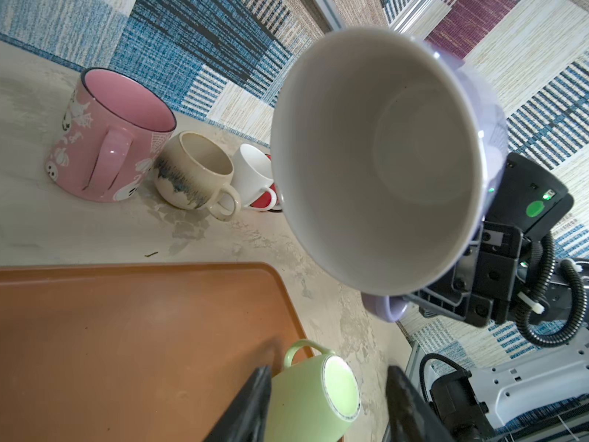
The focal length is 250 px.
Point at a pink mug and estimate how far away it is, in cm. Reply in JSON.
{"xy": [118, 125], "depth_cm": 24.1}
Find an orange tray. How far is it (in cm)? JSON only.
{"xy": [127, 350], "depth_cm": 22.9}
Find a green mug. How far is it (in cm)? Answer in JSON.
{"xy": [314, 402], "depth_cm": 23.2}
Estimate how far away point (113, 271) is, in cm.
25.7
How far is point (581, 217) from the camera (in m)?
0.574
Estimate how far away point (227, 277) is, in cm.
36.5
